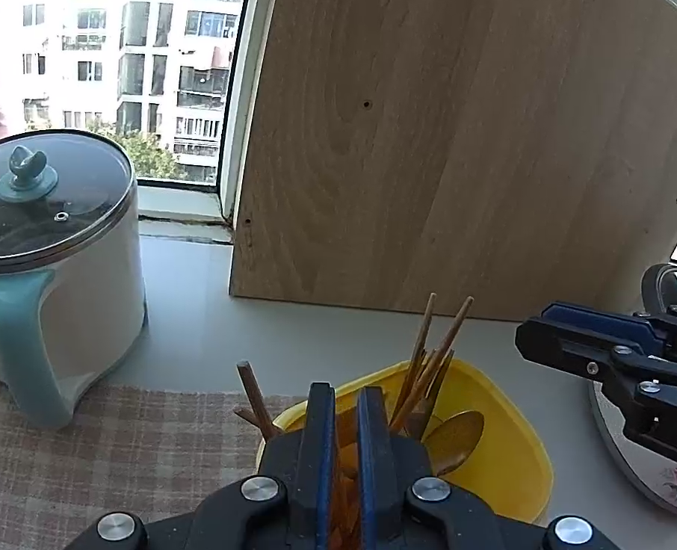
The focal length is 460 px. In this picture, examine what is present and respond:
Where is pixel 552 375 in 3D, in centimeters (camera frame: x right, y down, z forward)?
(24.3, 11.3, 47.6)

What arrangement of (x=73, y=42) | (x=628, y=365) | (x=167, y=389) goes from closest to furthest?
(x=628, y=365) → (x=167, y=389) → (x=73, y=42)

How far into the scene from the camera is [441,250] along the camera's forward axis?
1.491ft

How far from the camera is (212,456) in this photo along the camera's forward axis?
32.1cm

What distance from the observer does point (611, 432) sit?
0.384m

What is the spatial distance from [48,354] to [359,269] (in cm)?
29.4

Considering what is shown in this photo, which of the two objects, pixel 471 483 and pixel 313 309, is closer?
pixel 471 483

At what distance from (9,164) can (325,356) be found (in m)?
0.314

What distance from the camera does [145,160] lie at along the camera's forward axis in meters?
0.495

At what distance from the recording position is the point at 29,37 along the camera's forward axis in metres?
0.365

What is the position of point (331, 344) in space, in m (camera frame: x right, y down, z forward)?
(-0.007, 0.066, 0.437)

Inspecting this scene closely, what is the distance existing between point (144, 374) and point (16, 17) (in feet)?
1.316

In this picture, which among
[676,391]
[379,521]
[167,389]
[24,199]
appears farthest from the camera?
[167,389]

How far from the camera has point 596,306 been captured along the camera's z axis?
54.1 centimetres

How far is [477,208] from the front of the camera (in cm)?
43.1

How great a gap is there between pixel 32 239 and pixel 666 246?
26.61 inches

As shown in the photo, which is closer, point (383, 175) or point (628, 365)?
point (628, 365)

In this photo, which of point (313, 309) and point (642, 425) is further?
point (313, 309)

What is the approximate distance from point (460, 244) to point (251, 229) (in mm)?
206

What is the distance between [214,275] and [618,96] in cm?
45.6

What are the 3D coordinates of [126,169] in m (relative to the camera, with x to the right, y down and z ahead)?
(-0.156, -0.078, 0.309)

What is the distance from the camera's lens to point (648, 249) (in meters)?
0.497

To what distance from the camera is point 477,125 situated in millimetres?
383
